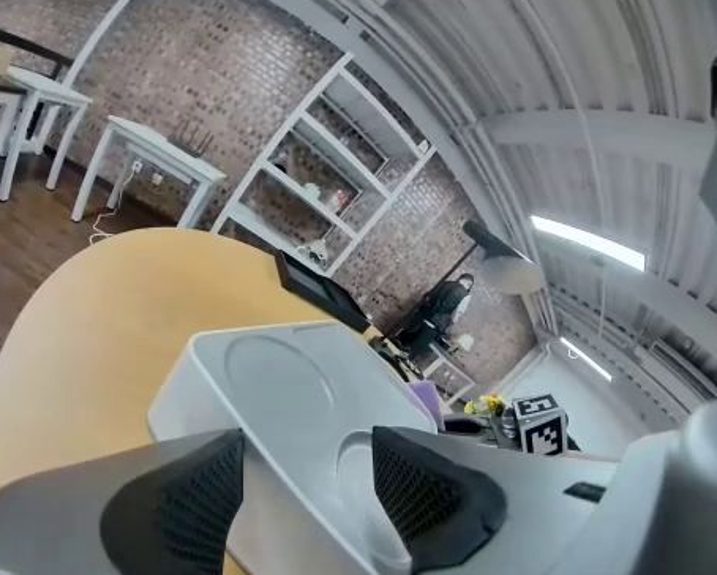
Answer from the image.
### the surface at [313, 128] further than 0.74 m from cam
Yes

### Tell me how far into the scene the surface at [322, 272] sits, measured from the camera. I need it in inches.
It's 79.3 in away.

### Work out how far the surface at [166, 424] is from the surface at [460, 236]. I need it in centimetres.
Approximately 347.3 cm.

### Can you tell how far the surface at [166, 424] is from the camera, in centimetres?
Its depth is about 10.6 cm.

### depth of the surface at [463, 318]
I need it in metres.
Depth: 3.840 m.

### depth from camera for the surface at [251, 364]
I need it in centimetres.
About 13.8 cm from the camera.

